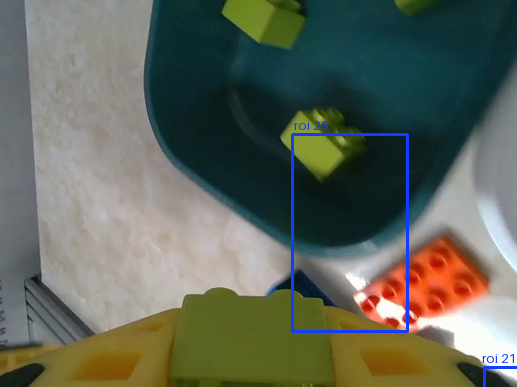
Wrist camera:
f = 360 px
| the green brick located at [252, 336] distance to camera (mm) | 73 |
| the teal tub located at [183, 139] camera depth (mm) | 210 |
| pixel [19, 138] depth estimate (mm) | 509 |
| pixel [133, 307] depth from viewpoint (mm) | 388 |
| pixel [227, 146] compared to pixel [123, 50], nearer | pixel [227, 146] |
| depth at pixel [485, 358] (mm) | 187 |
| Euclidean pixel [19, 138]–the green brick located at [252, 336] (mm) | 567 |
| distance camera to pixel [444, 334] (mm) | 197 |
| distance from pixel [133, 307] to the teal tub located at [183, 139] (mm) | 254 |
